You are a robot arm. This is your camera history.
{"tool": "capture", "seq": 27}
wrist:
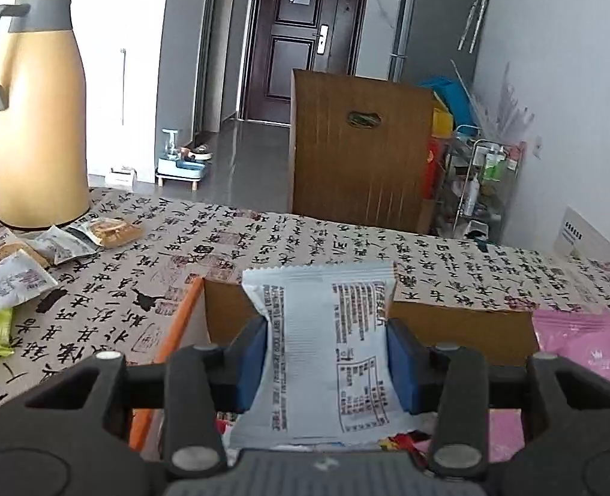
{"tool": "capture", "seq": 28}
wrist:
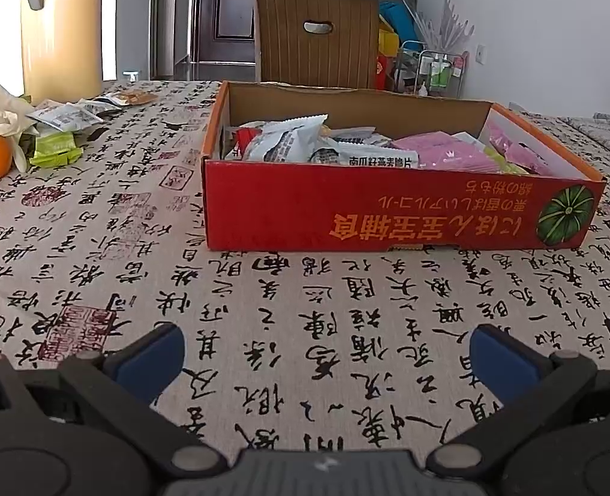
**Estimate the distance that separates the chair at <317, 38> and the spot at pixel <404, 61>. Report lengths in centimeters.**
roughly 116.5 cm

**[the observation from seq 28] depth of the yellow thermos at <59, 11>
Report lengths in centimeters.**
Its depth is about 51.9 cm.

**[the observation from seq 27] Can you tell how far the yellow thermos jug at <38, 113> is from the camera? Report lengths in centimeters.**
The yellow thermos jug at <38, 113> sits about 45.3 cm away.

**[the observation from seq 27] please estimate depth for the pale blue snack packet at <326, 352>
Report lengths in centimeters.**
Roughly 12.9 cm from the viewpoint.

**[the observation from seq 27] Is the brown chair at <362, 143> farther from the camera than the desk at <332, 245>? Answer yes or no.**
Yes

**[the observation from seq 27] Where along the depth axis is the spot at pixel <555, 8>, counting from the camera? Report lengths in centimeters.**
156.1 cm.

